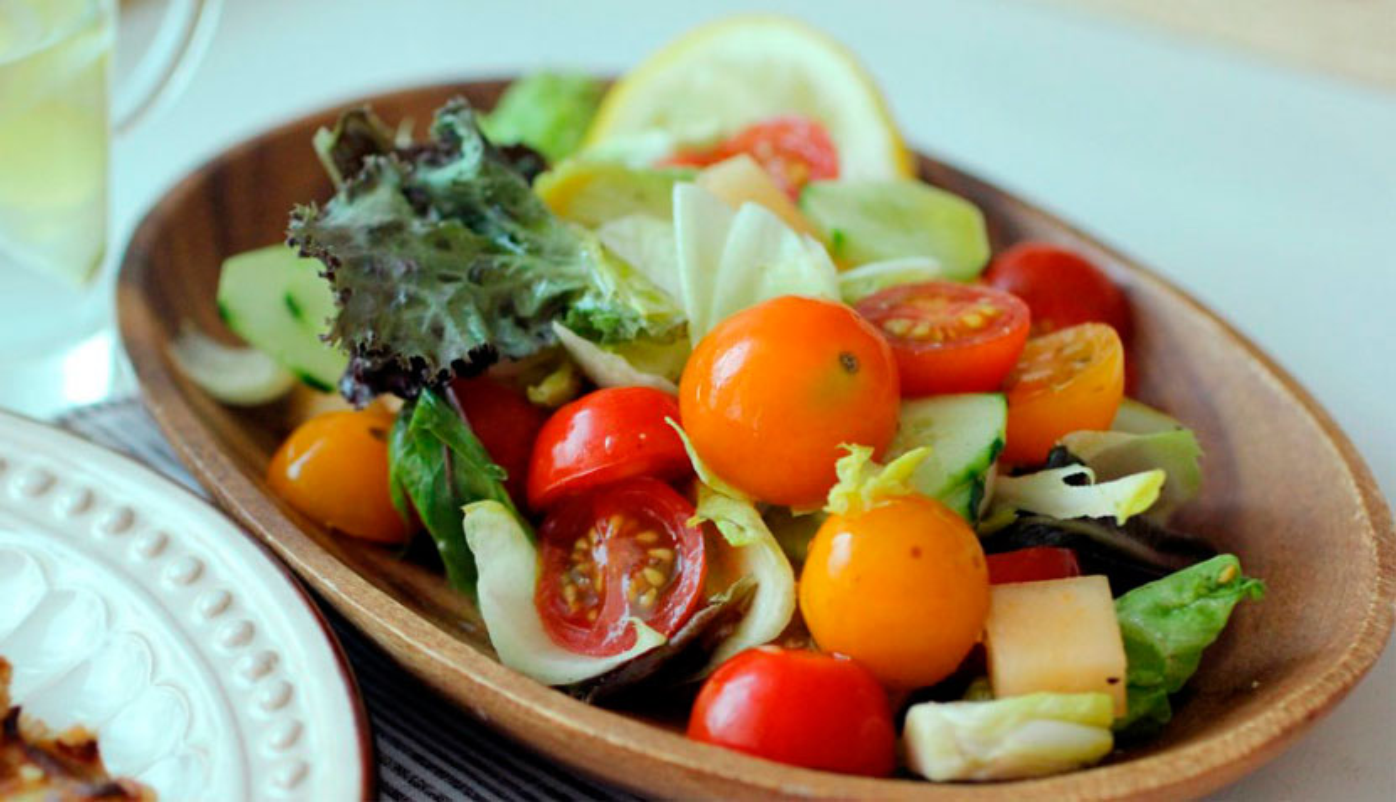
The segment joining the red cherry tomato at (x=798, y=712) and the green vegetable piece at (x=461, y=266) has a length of 3.8 inches.
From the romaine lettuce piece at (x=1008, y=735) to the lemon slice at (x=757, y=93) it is 7.2 inches.
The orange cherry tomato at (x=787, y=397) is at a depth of 11.3 inches.
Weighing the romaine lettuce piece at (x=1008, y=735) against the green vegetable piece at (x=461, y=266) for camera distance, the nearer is the romaine lettuce piece.
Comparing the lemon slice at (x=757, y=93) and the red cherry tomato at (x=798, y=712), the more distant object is the lemon slice.
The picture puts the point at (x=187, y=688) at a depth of 10.7 inches.
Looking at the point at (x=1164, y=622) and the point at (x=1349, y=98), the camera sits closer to the point at (x=1164, y=622).
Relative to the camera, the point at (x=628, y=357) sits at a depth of 12.6 inches.
